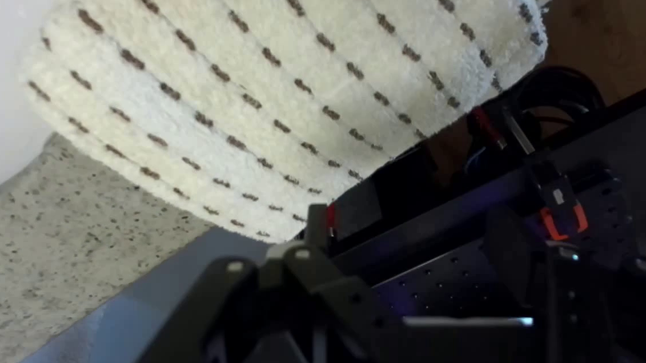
what is distance of the surface at (321, 266) to the camera
It's roughly 4.6 in from the lens.
what is distance of the surface at (146, 132) to the camera
It's roughly 7.4 in from the lens.
what is distance of the surface at (597, 96) to the camera
It's roughly 17.3 in from the lens.
